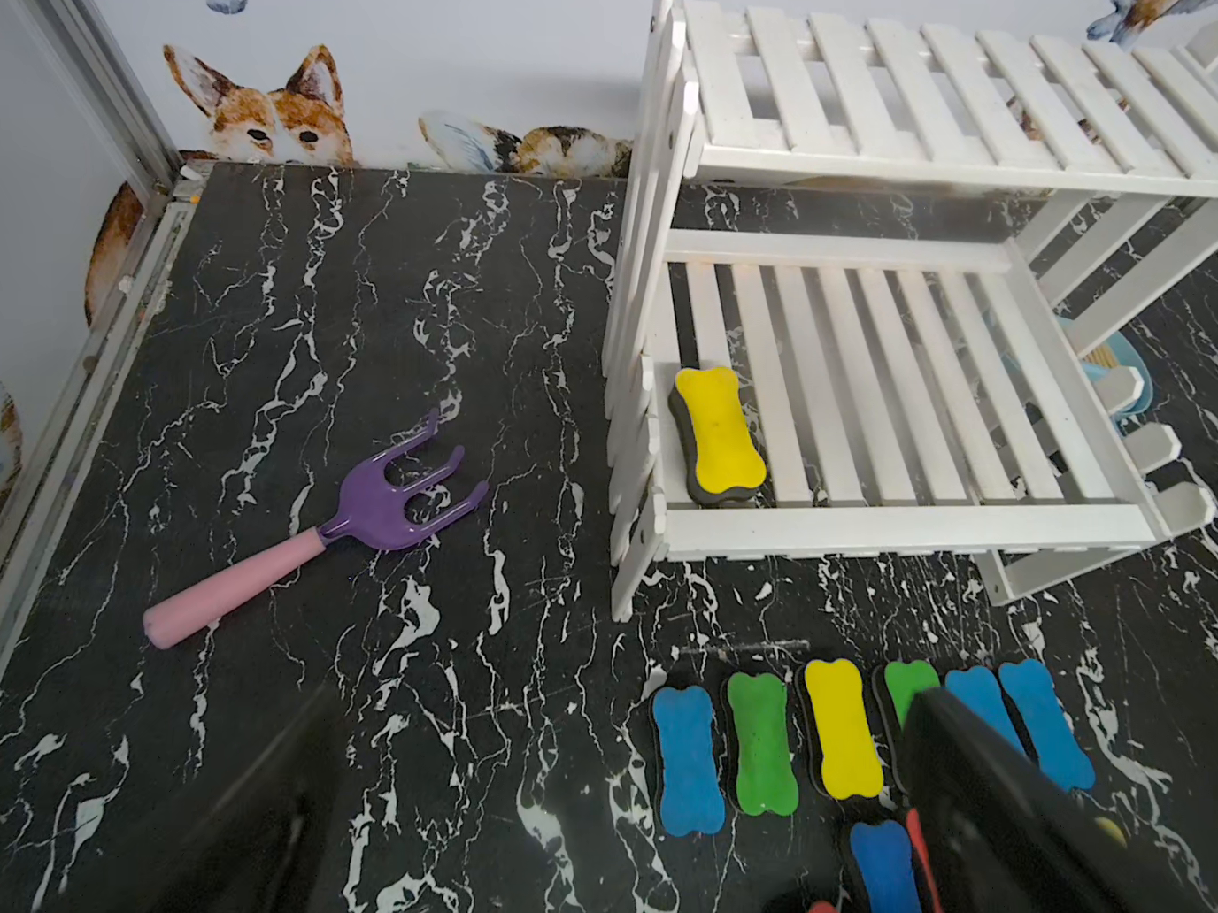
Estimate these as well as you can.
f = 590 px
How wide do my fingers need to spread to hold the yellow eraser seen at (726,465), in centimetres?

3.6

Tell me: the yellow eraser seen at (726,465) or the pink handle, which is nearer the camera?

yellow eraser

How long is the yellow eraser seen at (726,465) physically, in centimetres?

6.9

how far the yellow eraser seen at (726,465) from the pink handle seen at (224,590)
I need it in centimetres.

31.8

